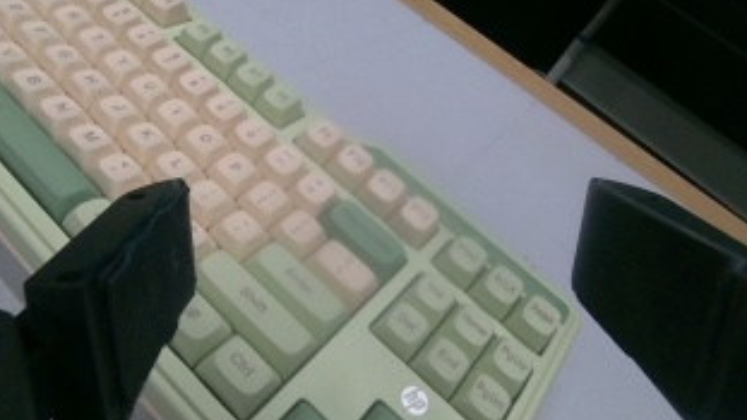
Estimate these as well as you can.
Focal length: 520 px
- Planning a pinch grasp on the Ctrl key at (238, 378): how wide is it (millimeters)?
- ~21 millimeters
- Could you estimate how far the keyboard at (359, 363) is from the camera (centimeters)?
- ~18.3 centimeters
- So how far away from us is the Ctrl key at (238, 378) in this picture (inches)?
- ~6.3 inches
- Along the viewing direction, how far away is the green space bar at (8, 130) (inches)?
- ~7.5 inches
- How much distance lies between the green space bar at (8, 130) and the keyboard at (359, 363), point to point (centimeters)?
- ~15.3 centimeters
